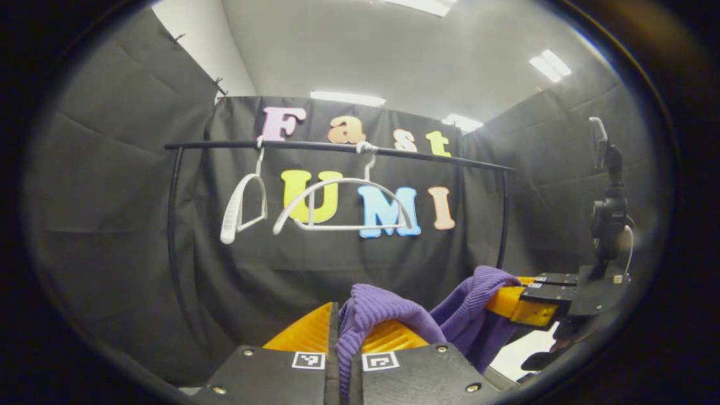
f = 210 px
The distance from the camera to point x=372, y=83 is two thousand three hundred fifty-four millimetres.
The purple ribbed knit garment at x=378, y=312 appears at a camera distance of one hundred two millimetres.
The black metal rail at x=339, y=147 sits four hundred ten millimetres from the camera.
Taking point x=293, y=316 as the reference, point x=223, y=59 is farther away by two hundred seventy-six millimetres.
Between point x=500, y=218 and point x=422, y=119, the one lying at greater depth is point x=422, y=119.
